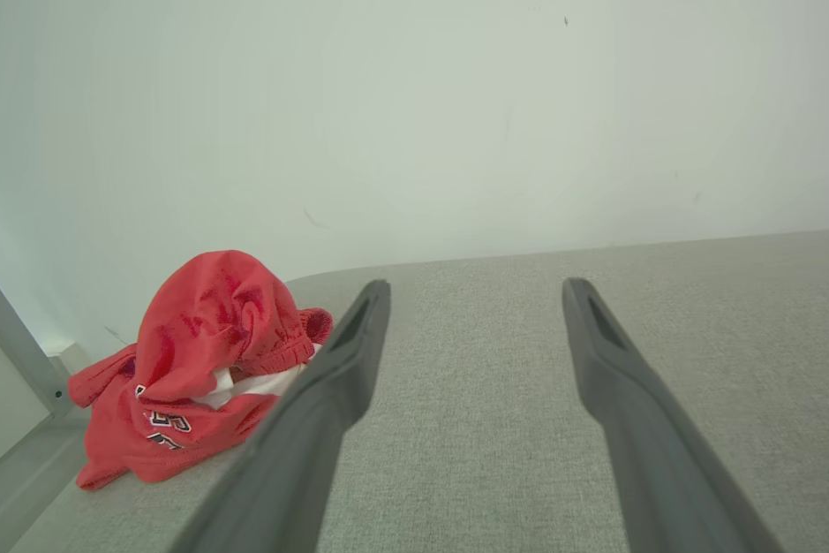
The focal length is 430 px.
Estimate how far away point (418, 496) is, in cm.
24.4
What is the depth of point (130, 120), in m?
0.634
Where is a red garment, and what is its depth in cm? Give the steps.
Position in the image: (222, 321)
Endpoints: (81, 486), (282, 282)
Size in the image = √((282 - 81)² + (486 - 282)²) = 286 px
Real size ≈ 19.9 cm
Depth = focal length × real size / size in the image = 430 × 19.9 / 286 = 29.9 cm
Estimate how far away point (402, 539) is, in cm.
22.5
